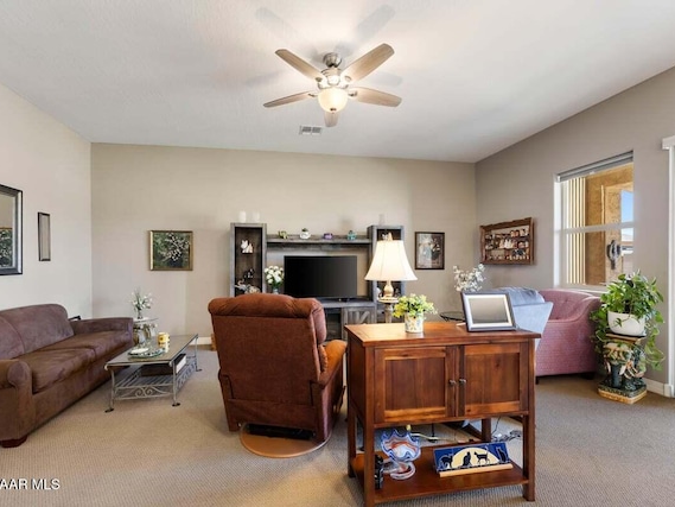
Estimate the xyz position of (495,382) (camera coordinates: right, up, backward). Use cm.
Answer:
(84, -69, -187)

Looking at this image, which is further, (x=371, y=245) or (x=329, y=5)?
(x=371, y=245)

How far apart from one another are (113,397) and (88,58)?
2.92 m

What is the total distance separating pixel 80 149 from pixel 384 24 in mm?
4429

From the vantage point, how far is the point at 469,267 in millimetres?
6131

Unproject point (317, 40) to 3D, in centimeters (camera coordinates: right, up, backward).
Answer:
(-16, 166, -267)

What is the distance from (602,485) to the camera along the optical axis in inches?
80.1

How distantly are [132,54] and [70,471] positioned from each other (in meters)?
3.10

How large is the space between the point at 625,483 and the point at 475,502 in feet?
3.04

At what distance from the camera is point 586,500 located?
6.24ft

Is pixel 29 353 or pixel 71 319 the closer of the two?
pixel 29 353

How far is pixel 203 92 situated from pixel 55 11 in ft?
4.26

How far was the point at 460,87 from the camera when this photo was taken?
3.47 m

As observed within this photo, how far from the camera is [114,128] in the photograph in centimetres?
433

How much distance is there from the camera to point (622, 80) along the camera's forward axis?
11.2ft

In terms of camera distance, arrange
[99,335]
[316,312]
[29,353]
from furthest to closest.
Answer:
1. [99,335]
2. [29,353]
3. [316,312]

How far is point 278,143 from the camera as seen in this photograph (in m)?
5.01

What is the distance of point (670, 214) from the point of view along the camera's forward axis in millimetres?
3268

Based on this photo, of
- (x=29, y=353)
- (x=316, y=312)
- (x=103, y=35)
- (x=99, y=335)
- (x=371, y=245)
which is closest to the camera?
(x=316, y=312)

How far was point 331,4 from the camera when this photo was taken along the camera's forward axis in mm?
2297

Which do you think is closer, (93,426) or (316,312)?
(316,312)

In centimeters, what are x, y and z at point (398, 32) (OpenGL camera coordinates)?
(45, 168, -262)

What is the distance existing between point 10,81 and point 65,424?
3.21 meters
